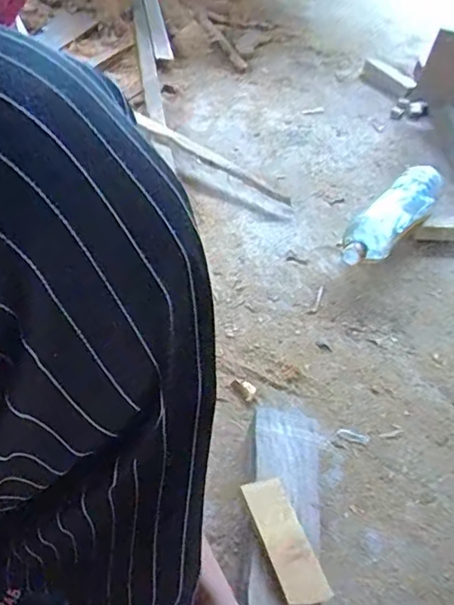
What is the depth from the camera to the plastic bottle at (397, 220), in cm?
92.4
